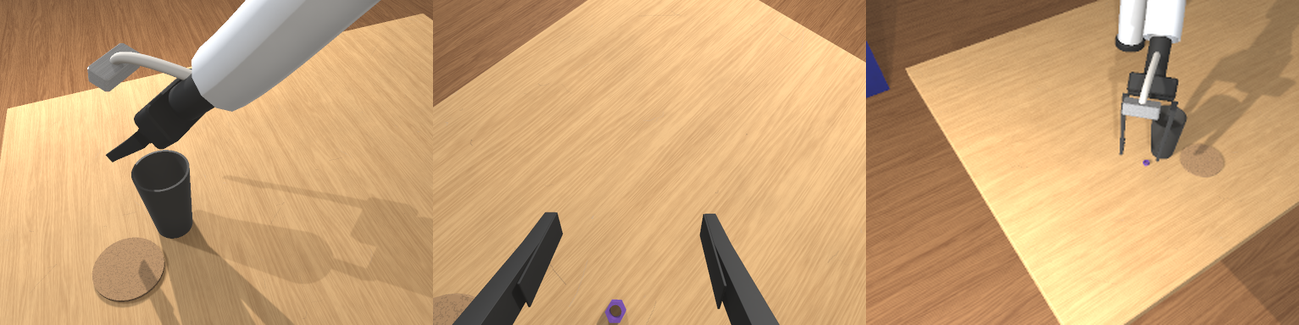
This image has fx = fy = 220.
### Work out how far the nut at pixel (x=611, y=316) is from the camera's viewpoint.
Around 0.161 m.

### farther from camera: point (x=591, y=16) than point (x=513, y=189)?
yes

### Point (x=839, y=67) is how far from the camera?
It's about 0.238 m away.

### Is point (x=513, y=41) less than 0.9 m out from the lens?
no

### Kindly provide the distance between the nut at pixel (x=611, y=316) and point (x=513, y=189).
Just about 0.131 m.

